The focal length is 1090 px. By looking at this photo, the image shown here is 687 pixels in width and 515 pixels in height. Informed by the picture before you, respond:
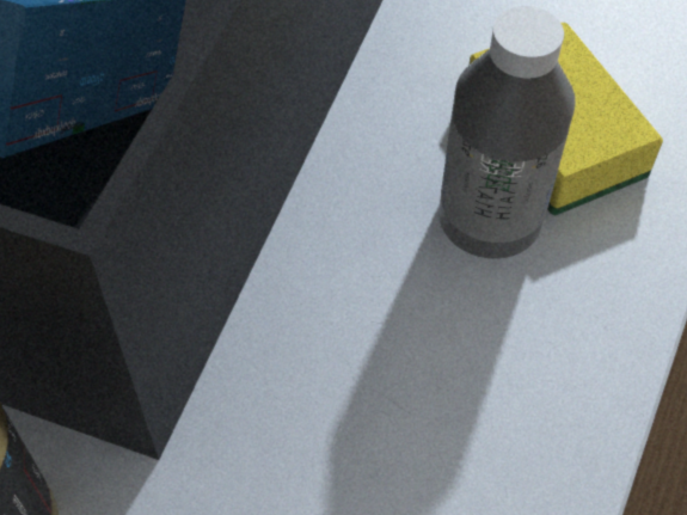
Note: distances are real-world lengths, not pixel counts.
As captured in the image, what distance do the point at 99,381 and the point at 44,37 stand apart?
0.480 feet

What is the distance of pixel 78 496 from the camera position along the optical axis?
48.9 centimetres

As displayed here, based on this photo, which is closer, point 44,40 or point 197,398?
point 44,40

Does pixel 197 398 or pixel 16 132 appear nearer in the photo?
pixel 16 132

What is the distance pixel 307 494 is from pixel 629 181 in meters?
0.24

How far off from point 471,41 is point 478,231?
15.4cm

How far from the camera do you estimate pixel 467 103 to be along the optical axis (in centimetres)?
48.7

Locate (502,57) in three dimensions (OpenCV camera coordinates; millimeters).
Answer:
(67, -85, 462)

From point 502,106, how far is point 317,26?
0.11m

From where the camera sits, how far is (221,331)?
0.54 metres

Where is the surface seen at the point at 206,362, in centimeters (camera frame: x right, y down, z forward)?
(-6.6, 5.1, 52.5)

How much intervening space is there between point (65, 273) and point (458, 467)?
0.21 metres

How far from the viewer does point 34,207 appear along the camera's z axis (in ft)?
1.88

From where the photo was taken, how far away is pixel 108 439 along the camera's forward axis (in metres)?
0.50

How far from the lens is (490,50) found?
1.545ft

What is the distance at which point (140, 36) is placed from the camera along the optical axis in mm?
549

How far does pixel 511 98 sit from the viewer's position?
47.3 cm

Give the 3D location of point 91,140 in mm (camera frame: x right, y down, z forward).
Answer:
(-138, -64, 597)

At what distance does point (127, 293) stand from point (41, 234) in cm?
4.8

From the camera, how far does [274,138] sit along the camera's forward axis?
52.3 cm
